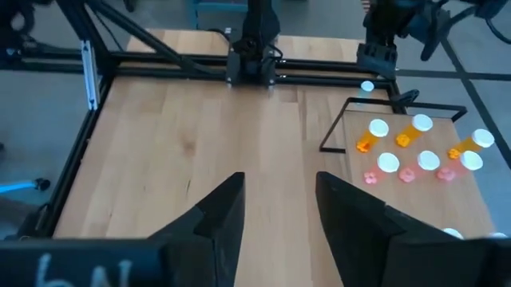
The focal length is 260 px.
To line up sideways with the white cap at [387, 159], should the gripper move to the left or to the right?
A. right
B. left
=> A
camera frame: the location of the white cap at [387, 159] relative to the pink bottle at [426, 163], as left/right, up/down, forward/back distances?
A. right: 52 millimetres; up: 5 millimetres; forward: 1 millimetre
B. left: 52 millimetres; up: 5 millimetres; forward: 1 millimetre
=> B
